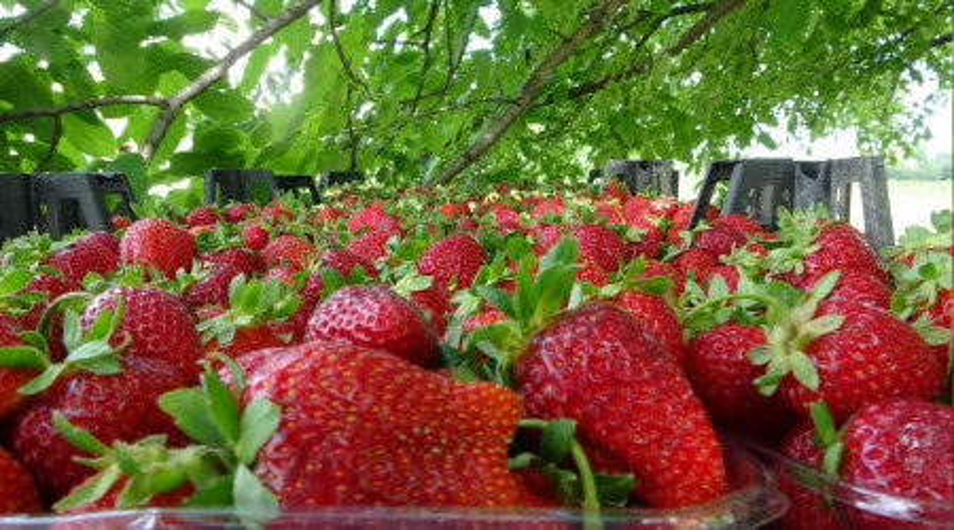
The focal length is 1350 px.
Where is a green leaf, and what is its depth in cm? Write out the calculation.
Location: (191, 416)
Endpoints: (170, 393), (221, 446)
Size in the image = √((221 - 170)² + (446 - 393)²) = 74 px
Physical size ≈ 1.3 cm
Distance = focal length × physical size / size in the image = 1350 × 1.3 / 74 = 23.7 cm
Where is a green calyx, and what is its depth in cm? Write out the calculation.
Location: (187, 463)
Endpoints: (56, 505), (274, 431)
Size in the image = √((274 - 56)² + (505 - 431)²) = 230 px
Physical size ≈ 3.9 cm
Distance = focal length × physical size / size in the image = 1350 × 3.9 / 230 = 22.9 cm
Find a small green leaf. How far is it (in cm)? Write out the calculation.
Location: (90, 488)
Endpoints: (56, 509), (121, 471)
Size in the image = √((121 - 56)² + (509 - 471)²) = 75 px
Physical size ≈ 1.3 cm
Distance = focal length × physical size / size in the image = 1350 × 1.3 / 75 = 23.4 cm
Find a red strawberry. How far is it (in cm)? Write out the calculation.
Location: (380, 431)
Endpoints: (242, 401), (505, 454)
Size in the image = √((505 - 242)² + (454 - 401)²) = 268 px
Physical size ≈ 4.7 cm
Distance = focal length × physical size / size in the image = 1350 × 4.7 / 268 = 23.7 cm
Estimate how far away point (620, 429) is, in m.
0.252
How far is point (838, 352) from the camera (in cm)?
27.4
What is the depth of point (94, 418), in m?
0.253
